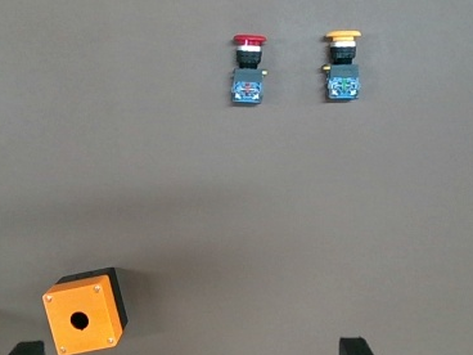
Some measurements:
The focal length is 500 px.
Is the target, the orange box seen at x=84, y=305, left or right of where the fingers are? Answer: left
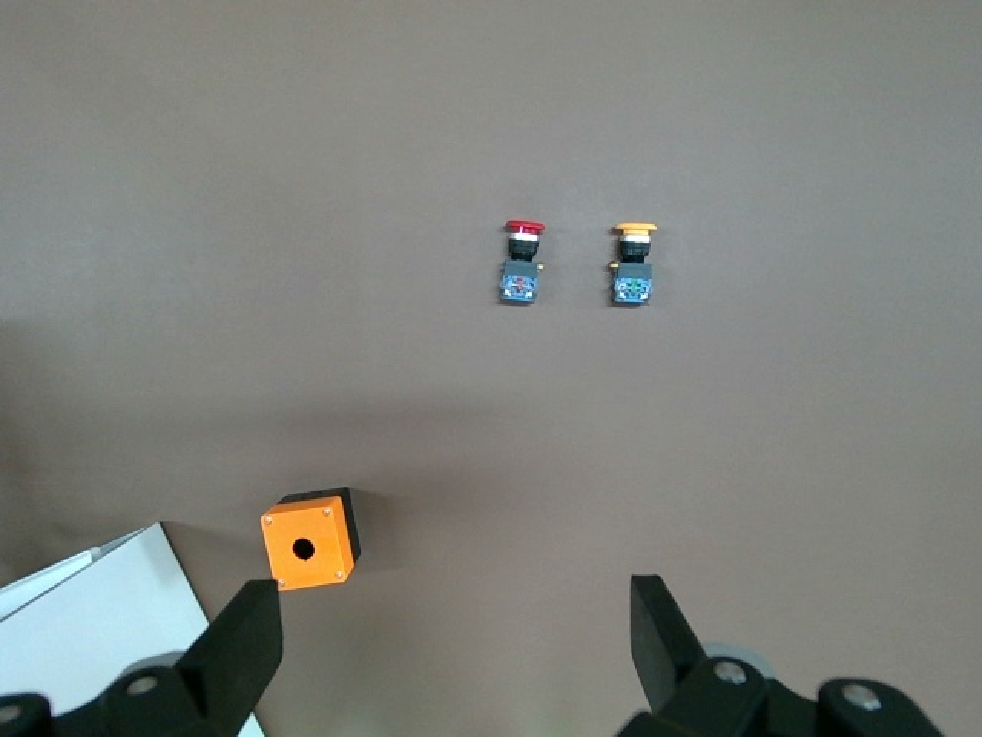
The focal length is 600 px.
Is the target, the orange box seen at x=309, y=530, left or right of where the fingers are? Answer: left
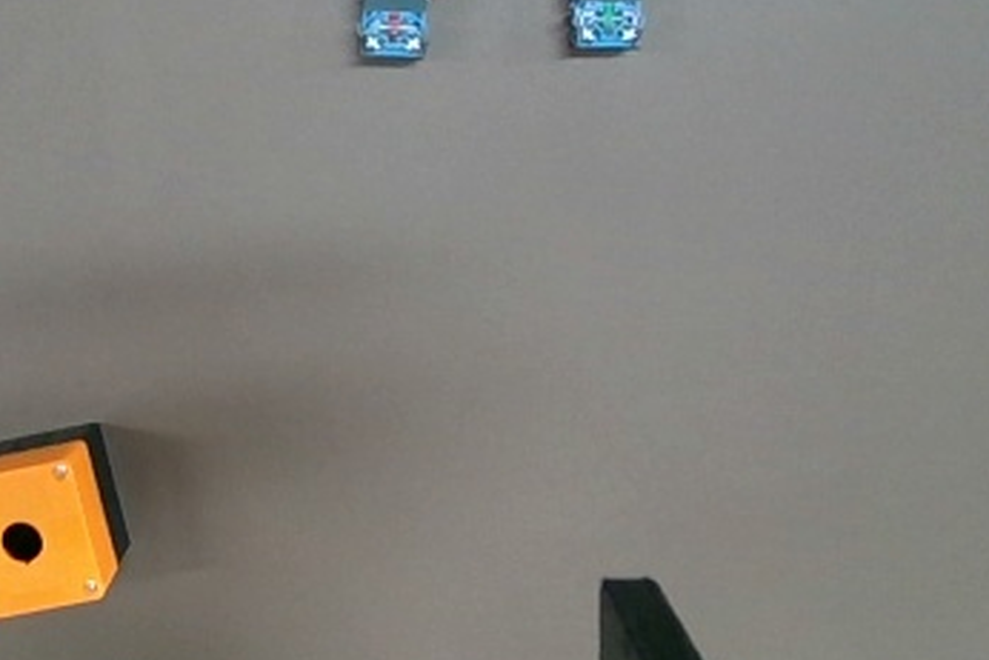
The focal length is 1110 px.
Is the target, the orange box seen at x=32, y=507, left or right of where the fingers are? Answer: left
